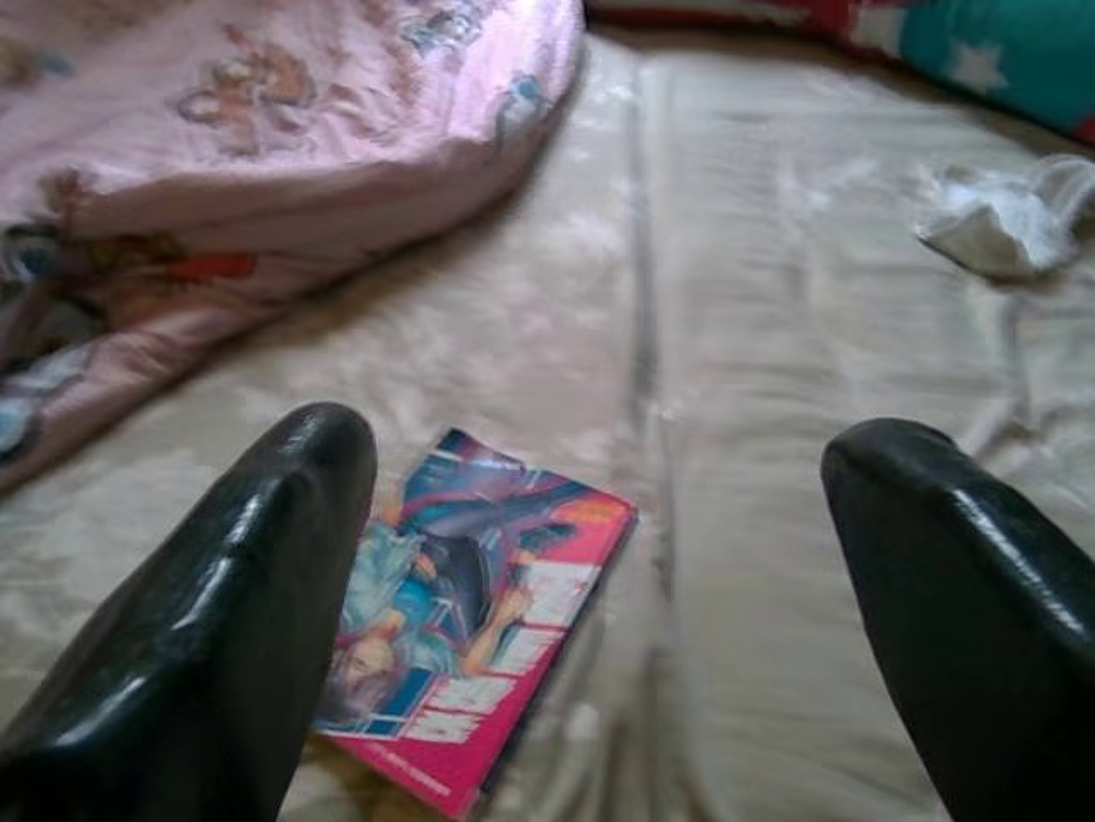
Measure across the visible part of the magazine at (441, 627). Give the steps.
Actual span ≈ 17.1 cm
Endpoints: (366, 761), (531, 469)
Span in pixels = √((531 − 366)² + (761 − 469)²) = 335 px
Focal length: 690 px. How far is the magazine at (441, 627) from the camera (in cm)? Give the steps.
Depth = focal length × actual span ÷ span in pixels = 690 × 17.1 ÷ 335 = 35.2 cm
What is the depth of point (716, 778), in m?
0.30
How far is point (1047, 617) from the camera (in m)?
0.06
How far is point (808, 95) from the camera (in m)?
0.72
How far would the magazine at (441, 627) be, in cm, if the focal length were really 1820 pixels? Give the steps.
Depth = focal length × actual span ÷ span in pixels = 1820 × 17.1 ÷ 335 = 92.9 cm
